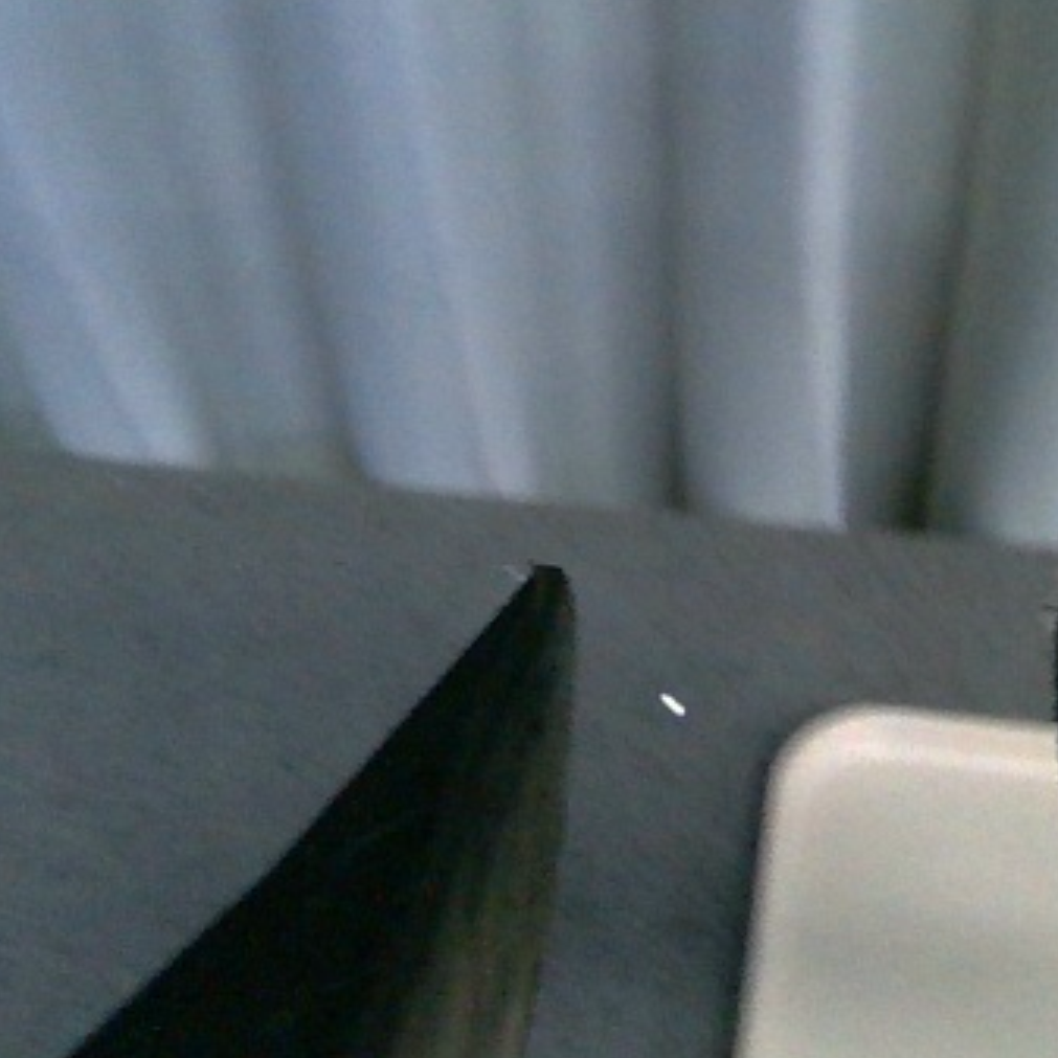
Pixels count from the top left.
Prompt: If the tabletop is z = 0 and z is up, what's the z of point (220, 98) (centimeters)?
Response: 14.7 cm.

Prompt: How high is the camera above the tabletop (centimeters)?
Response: 30.4 cm.

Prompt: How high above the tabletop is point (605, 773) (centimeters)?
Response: 0.0 cm.

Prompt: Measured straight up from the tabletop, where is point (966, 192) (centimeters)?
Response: 13.0 cm.

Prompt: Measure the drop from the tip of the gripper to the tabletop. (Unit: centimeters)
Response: 23.2 cm.

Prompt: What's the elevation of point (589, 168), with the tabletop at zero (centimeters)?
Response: 12.9 cm.

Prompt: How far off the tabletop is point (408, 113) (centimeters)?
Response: 16.1 cm.

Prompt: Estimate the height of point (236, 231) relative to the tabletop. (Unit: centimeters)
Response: 9.4 cm.

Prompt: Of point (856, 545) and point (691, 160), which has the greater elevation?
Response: Point (691, 160).

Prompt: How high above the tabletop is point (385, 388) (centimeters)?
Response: 4.6 cm.

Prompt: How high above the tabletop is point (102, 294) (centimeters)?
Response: 8.1 cm.

